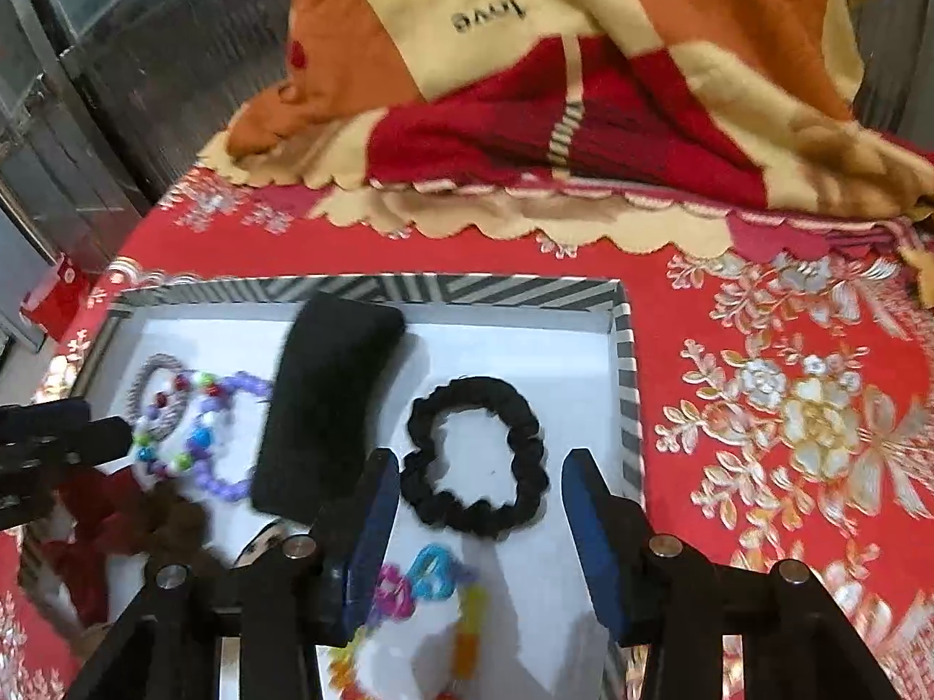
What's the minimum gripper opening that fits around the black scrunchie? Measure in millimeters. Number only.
51
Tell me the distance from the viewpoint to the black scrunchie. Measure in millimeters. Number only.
165
